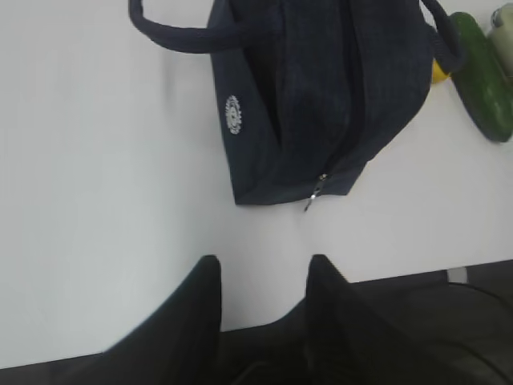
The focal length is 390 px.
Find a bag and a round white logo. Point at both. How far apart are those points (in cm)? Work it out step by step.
Bag: pixel (321, 79), depth ≈ 24.6 cm
Round white logo: pixel (232, 110), depth ≈ 35.5 cm
Offset in the image plane ≈ 6.2 cm
Depth offset = 35.5 - 24.6 = 10.9 cm
Total distance = √(offset in the image plane² + depth offset²) = √(6.2² + 10.9²) = 12.5 cm
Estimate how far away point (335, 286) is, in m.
0.098
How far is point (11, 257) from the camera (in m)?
0.353
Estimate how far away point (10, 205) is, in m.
0.366
